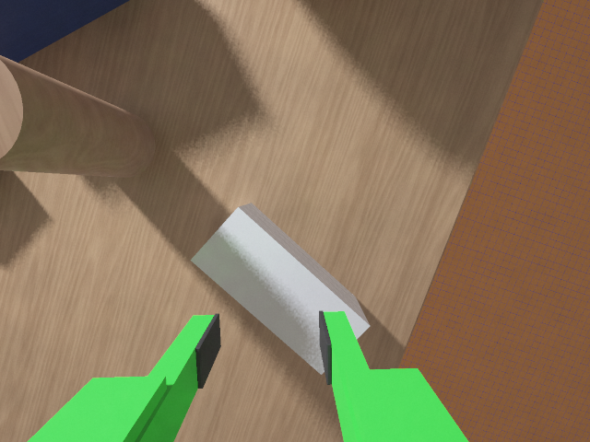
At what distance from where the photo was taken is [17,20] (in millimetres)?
154

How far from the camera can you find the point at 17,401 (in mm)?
204

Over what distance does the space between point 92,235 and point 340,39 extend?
7.51 inches

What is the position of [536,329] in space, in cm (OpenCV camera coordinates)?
(89.0, 39.8, 111.9)

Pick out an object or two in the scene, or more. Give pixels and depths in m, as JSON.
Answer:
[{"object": "cylinder", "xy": [66, 129], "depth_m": 0.114}, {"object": "block", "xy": [277, 281], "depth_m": 0.150}]

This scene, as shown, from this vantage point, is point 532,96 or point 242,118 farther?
point 532,96

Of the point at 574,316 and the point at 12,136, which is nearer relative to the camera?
the point at 12,136

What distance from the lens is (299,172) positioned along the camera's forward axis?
0.602 feet

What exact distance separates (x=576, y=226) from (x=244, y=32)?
53.94 inches

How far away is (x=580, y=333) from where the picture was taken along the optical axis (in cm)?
111.8

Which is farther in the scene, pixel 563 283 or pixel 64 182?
pixel 563 283

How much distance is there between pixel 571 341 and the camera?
1122 mm

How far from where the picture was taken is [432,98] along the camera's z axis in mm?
177

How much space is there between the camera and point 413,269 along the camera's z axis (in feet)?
0.619

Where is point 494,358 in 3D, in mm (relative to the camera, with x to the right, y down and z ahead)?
(744, 514, 1135)

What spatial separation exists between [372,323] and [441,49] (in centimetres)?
16.8

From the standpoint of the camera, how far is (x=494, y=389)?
1.148 m

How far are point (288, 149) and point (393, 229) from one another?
0.080m
